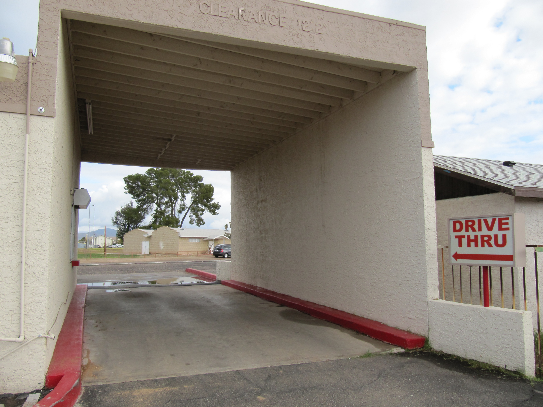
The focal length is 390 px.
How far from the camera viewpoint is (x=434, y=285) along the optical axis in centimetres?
590

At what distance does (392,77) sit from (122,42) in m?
4.41

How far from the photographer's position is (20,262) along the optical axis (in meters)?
4.11

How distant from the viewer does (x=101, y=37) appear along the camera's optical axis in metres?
5.75

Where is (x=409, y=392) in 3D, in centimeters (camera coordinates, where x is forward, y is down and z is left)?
(434, 209, -153)

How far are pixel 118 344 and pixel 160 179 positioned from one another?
174ft

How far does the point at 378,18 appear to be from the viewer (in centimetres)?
620

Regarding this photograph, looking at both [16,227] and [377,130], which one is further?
[377,130]

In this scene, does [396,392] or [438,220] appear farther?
[438,220]

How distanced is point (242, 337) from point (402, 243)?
3.08m

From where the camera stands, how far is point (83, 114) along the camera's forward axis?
28.9 ft

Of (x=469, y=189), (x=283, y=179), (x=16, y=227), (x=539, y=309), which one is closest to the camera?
(x=16, y=227)

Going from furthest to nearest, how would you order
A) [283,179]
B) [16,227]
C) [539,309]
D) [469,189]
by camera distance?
[283,179]
[469,189]
[539,309]
[16,227]

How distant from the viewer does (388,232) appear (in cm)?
666

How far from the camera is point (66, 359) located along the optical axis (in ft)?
15.5

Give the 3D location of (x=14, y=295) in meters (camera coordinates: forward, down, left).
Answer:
(4.08, 0.96, 2.67)

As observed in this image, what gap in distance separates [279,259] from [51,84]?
24.2 feet

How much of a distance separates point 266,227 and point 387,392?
24.3ft

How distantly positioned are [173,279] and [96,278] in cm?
368

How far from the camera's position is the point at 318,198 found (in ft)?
29.0

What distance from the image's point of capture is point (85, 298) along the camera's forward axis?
9891mm

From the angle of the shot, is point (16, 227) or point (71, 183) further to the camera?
point (71, 183)

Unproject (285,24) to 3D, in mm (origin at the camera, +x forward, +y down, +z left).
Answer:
(5629, -2568, -207)
